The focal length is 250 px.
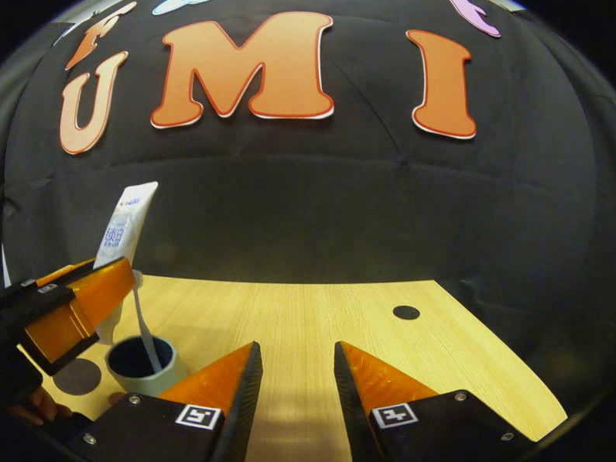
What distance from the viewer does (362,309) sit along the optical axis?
1.381 feet

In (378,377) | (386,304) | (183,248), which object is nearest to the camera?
(378,377)

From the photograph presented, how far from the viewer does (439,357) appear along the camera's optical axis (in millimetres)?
272

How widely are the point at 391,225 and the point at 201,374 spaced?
452mm

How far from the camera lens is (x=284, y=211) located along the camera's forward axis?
1.525ft

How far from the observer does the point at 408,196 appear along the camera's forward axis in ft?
1.489

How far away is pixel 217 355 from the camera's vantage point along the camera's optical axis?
0.284m

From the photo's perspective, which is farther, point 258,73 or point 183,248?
point 183,248

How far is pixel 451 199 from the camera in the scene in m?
0.453

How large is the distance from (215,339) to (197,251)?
0.242m

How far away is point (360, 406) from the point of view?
0.073 m

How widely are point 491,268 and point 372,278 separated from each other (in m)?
0.339

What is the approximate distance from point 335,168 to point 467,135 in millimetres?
297

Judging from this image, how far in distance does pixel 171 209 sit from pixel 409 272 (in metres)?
0.540

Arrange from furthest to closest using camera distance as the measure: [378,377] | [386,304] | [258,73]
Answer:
[386,304], [258,73], [378,377]

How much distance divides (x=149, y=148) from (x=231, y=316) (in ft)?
1.338

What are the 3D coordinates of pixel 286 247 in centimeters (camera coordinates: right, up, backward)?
(-4.2, -3.7, -49.5)

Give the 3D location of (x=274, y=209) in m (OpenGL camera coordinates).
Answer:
(-0.063, 0.047, -0.463)

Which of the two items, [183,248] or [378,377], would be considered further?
[183,248]

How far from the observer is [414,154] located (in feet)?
1.378

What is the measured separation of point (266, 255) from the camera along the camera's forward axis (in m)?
0.501

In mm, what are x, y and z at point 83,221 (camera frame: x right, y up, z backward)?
(-599, 38, -460)

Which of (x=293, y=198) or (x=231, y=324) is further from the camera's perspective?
(x=293, y=198)
